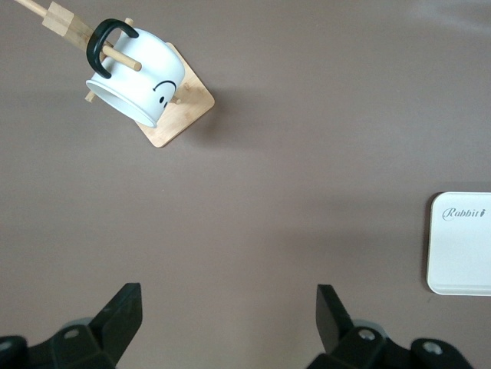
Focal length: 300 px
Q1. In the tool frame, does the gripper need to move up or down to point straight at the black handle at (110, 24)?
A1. The gripper should go up.

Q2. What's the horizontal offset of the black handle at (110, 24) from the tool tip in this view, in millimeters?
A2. Should be 134 mm to the left.

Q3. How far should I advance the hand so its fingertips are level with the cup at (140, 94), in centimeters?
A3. Close to 19.2 cm.

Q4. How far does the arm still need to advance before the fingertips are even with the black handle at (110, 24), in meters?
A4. Close to 0.164 m.

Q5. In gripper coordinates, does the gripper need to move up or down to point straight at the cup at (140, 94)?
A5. You'd move up.

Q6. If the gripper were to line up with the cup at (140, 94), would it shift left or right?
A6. Confirmed: left.

